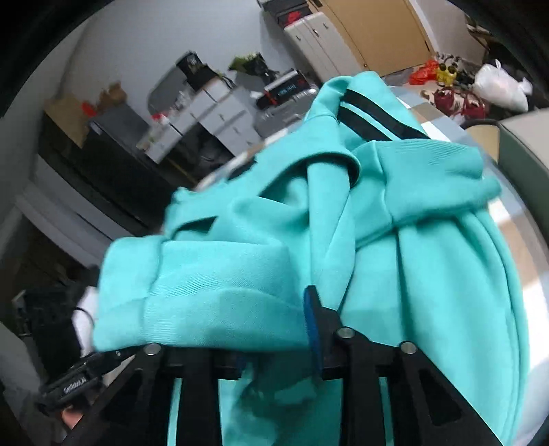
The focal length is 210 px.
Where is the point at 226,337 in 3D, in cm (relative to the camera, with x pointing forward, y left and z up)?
(8.1, 2.3, -4.2)

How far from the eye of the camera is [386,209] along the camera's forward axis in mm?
160

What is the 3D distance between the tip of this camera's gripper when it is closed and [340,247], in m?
0.058

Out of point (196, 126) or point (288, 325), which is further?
point (196, 126)

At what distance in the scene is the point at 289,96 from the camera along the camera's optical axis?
3.376 feet

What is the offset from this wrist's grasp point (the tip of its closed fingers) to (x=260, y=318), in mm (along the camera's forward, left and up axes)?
(-35, 11, -1)

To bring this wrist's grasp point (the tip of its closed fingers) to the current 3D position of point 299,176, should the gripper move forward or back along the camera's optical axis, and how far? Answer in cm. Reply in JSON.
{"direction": "forward", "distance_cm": 5.2}

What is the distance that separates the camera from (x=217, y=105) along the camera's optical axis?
4.005 feet

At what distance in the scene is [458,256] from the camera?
12.1 centimetres

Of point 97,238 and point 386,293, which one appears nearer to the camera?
point 386,293

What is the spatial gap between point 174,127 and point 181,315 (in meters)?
1.691

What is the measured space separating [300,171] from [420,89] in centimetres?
148.6

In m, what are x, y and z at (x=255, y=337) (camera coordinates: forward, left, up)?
(0.090, 0.011, -0.046)

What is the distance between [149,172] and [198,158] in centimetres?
47.2

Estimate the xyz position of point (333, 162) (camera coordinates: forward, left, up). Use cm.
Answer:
(17.5, -4.6, 6.6)

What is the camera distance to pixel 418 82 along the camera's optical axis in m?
0.929

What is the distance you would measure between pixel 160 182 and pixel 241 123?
0.929m

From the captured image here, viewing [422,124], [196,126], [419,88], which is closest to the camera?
[422,124]

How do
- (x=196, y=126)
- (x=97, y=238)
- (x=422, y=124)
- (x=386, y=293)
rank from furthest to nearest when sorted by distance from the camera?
(x=97, y=238), (x=196, y=126), (x=422, y=124), (x=386, y=293)

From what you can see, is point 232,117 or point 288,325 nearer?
point 288,325

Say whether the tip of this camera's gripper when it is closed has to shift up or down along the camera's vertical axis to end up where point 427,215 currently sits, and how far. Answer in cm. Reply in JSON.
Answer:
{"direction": "up", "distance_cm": 5.5}

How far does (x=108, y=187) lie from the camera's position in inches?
65.92

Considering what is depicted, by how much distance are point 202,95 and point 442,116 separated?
4.775 feet

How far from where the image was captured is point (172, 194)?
1.805 meters

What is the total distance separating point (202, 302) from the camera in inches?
3.36

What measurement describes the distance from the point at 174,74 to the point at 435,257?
2.023 meters

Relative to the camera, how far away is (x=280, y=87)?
986mm
